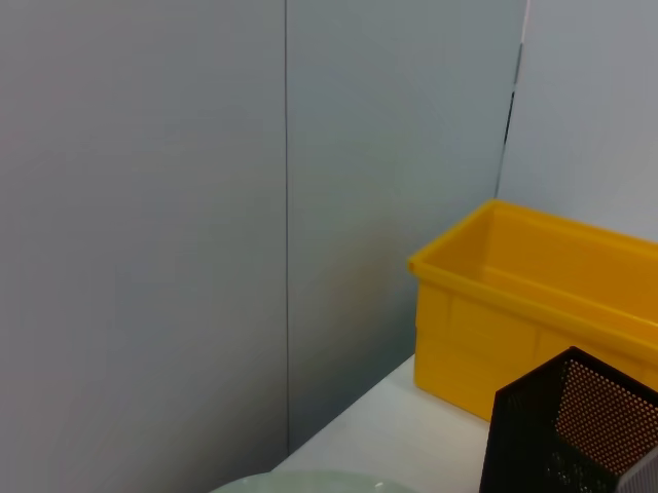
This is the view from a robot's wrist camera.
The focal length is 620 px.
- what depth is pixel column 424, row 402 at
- 48 cm
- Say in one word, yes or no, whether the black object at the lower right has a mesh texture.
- Yes
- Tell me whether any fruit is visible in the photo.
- No, there is no fruit visible in the photo.
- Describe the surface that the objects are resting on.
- They are resting on a plain white surface.
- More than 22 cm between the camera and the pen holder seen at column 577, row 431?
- yes
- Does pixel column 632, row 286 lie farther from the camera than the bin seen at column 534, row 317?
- yes
